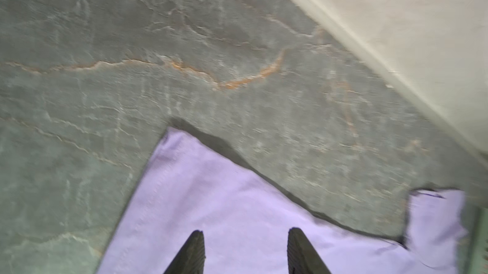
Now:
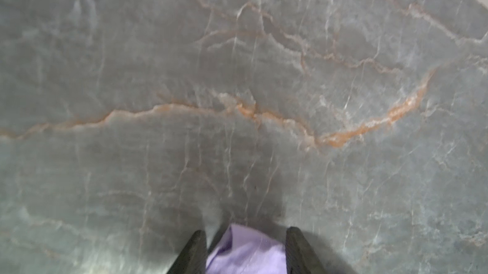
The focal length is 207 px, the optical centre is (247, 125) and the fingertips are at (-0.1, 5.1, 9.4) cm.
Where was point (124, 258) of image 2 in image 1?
[106, 145]
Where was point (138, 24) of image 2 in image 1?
[113, 16]
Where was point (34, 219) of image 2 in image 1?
[53, 119]
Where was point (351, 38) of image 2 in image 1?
[235, 30]
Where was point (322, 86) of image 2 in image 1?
[220, 55]
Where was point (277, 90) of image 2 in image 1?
[194, 55]
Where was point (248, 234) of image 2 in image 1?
[179, 133]
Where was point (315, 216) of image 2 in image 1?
[221, 128]
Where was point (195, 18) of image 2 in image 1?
[145, 15]
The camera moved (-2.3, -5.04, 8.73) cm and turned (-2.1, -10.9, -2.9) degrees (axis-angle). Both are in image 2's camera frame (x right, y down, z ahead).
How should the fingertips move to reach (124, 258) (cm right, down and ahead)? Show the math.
In image 1: (106, 145)
Lens distortion: small
Without the rotation = (106, 145) rotated by (2.1, 10.9, 2.9) degrees = (157, 130)
Parallax in y = 130 − 258 = -128 px
Pixels from centre = 130 − 125 = 5 px
Depth = (focal length × move down − pixels from centre × move ahead) / parallax = (207 × (-5.04) − 5 × 8.73) / (-128) = (-1043.28 − 43.65) / (-128) = -1086.93 / (-128) = 8.5 cm
Right of the camera ≈ -5.0 cm
Down from the camera ≈ 5.1 cm
From the fingertips = (right, down, depth) − fingertips = (-5.0, 5.1, 8.5) − (-0.1, 5.1, 9.4) = (-4.9, 0.0, -0.9) cm
Would the fingertips close on that exact spot? maybe
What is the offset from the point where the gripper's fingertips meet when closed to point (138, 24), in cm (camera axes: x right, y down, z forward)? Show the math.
In image 1: (113, 16)
Lens distortion: small, but non-square pixels can throw off triangulation
Depth by eye ≈ 8.4 cm
Right of the camera ≈ -4.4 cm
Down from the camera ≈ -3.8 cm
From the fingertips = (right, down, depth) − fingertips = (-4.4, -3.8, 8.4) − (-0.1, 5.1, 9.4) = (-4.3, -8.9, -1.0) cm
Would the fingertips close on that exact spot? no
